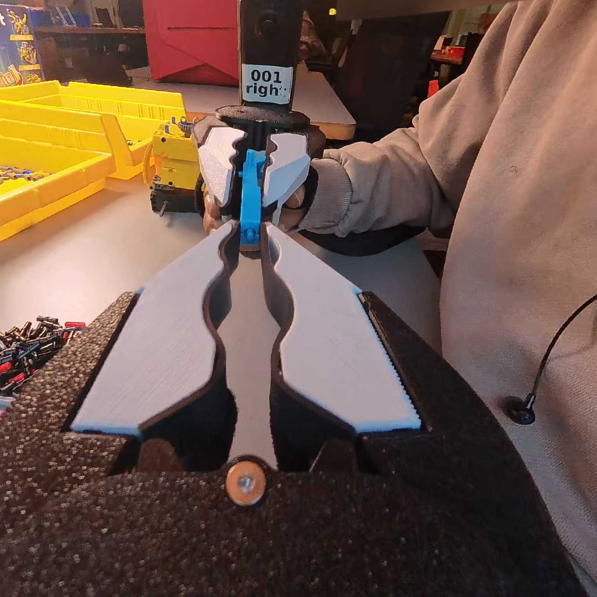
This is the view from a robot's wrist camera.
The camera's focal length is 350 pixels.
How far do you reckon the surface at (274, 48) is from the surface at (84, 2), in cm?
about 497.5 cm
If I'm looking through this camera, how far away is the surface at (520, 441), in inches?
about 8.6 in
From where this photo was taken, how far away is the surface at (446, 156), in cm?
about 36.9 cm
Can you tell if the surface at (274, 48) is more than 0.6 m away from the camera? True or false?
false
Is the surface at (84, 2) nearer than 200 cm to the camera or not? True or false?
false
